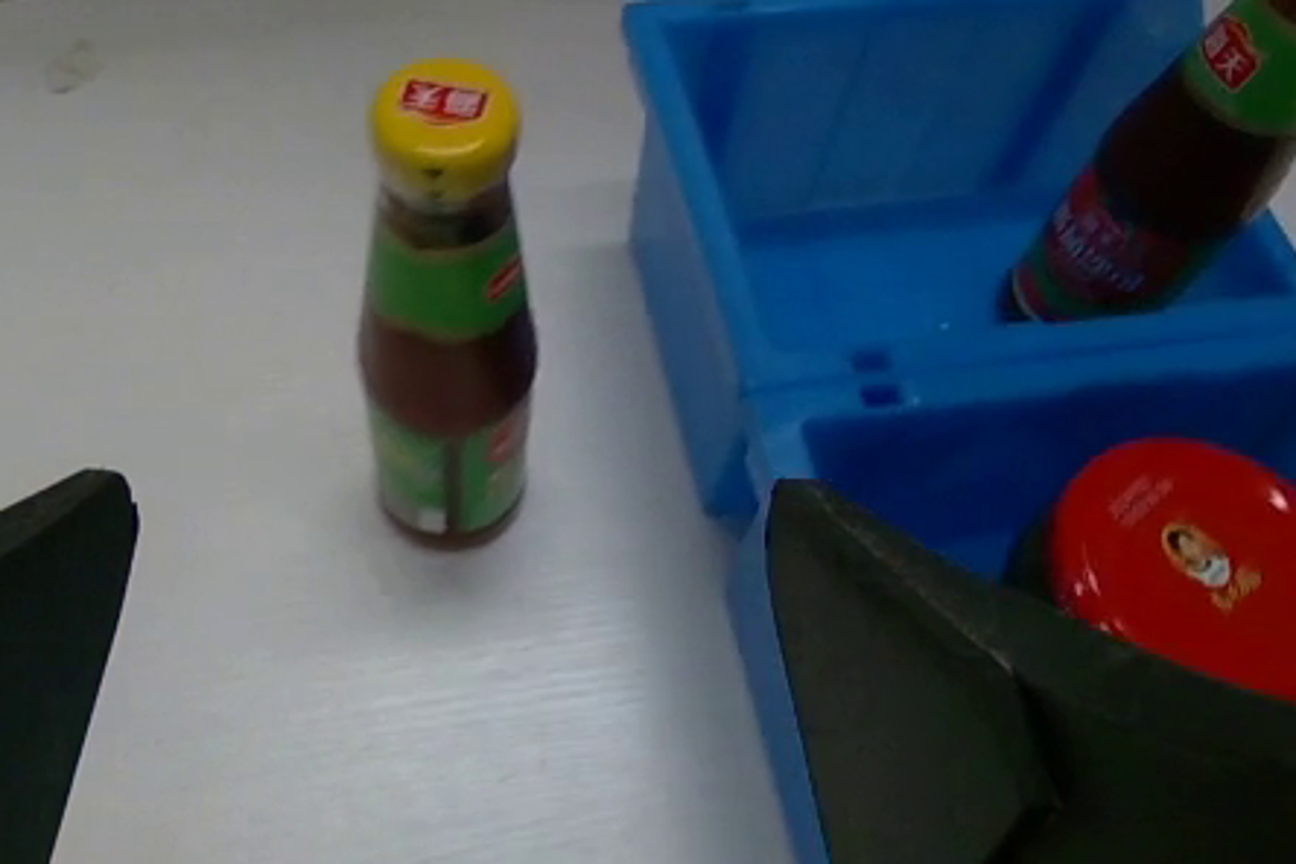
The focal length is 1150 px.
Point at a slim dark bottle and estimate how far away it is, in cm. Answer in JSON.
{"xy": [1195, 156], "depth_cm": 34.4}
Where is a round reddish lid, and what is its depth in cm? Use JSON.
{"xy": [1189, 553], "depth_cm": 25.1}
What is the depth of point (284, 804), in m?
0.353
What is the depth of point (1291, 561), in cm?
25.0
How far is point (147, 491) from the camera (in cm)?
40.8
